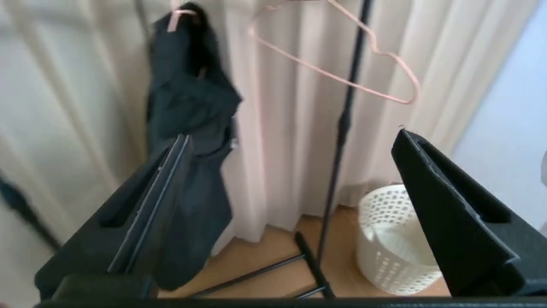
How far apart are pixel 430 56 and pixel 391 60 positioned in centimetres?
18.6

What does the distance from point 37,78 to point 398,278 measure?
4.201 feet

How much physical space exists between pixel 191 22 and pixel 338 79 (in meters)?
0.605

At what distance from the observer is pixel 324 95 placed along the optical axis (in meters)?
1.037

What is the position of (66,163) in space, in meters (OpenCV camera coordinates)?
(-0.571, 0.024, 0.791)

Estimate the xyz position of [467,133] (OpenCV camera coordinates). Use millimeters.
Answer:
(1056, -114, 1469)

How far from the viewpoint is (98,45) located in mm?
652

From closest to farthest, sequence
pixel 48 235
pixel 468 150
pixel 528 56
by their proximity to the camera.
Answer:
1. pixel 48 235
2. pixel 528 56
3. pixel 468 150

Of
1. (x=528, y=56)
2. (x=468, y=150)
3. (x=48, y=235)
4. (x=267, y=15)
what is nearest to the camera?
(x=48, y=235)

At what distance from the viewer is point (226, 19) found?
0.702 m

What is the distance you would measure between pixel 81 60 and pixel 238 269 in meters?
1.035

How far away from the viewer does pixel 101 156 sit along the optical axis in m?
0.796

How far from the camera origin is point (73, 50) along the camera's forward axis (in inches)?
24.55

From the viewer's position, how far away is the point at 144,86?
0.742 metres

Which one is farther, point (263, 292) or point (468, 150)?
point (468, 150)

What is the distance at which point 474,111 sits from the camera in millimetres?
1375

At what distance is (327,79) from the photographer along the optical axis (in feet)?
3.261

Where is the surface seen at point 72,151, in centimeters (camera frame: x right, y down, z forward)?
(-54.2, -1.0, 77.4)

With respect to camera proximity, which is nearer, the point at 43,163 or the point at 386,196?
the point at 43,163

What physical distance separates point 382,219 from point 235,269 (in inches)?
29.49

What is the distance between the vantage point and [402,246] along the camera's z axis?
135.6 cm

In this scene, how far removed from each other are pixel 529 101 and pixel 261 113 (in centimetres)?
115.3

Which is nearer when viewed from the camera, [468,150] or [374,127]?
[374,127]
